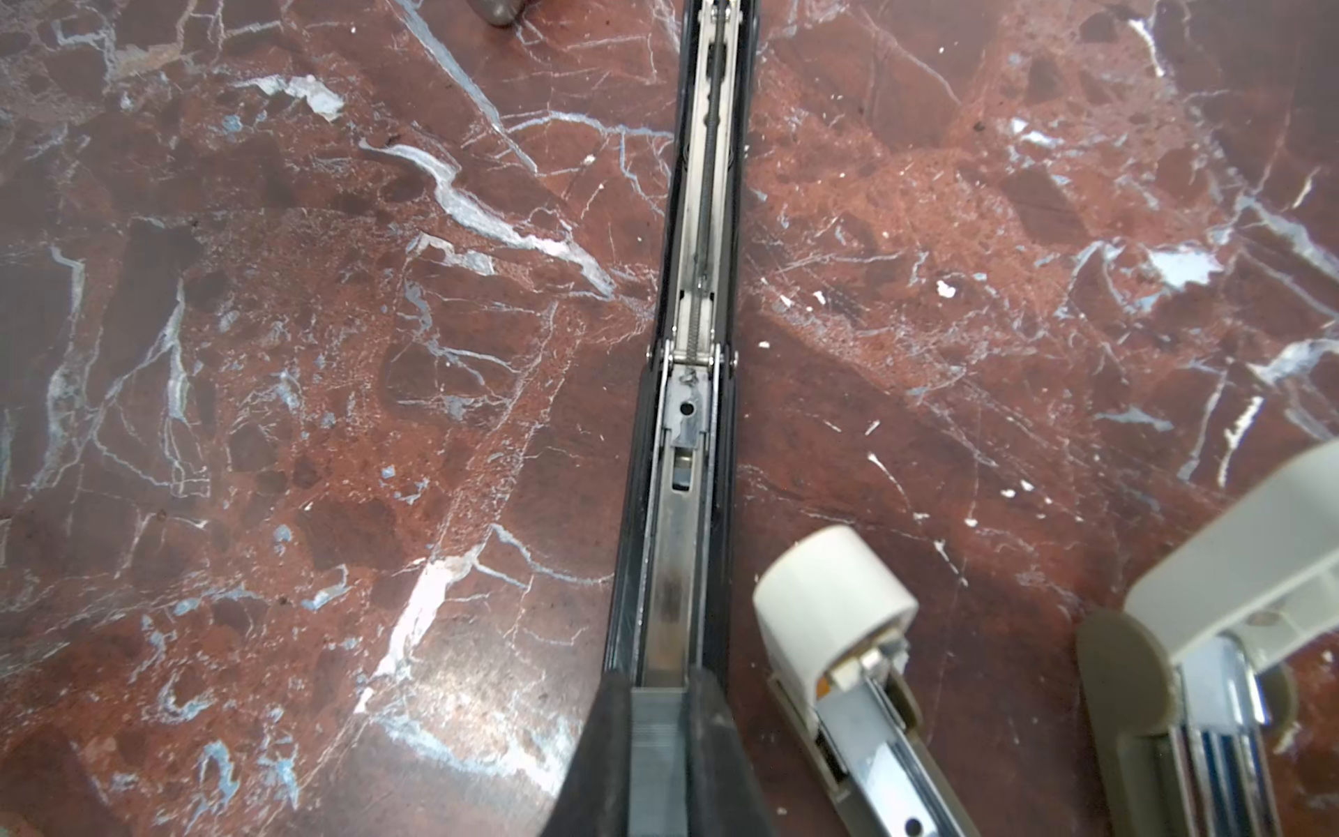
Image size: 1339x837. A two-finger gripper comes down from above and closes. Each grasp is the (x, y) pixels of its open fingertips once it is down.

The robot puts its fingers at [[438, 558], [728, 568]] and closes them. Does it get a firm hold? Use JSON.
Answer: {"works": false, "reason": "finger_hits_object"}

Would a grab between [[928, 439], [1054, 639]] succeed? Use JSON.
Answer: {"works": false, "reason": "misses"}

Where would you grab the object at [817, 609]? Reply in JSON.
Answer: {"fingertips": [[709, 665], [886, 542]]}

